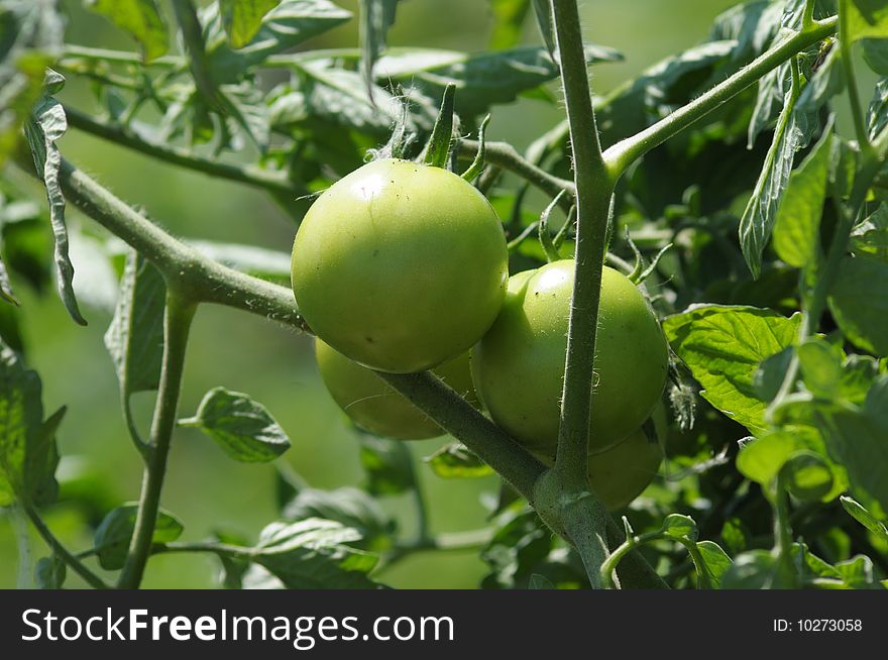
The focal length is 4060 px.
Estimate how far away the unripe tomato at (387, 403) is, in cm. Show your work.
Opposite edges: (325, 387), (478, 399)
Physical size ≈ 4.2 cm
Size in the image = √((478 - 325)² + (399 - 387)²) = 153 px
Distance = focal length · physical size / size in the image = 4060 · 4.2 / 153 = 111.5 cm
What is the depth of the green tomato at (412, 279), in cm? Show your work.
Opposite edges: (290, 265), (508, 265)
Physical size ≈ 5.6 cm
Size in the image = 508 - 290 = 218 px
Distance = focal length · physical size / size in the image = 4060 · 5.6 / 218 = 104.3 cm
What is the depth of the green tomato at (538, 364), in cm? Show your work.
Opposite edges: (471, 357), (667, 357)
Physical size ≈ 5.2 cm
Size in the image = 667 - 471 = 196 px
Distance = focal length · physical size / size in the image = 4060 · 5.2 / 196 = 107.7 cm
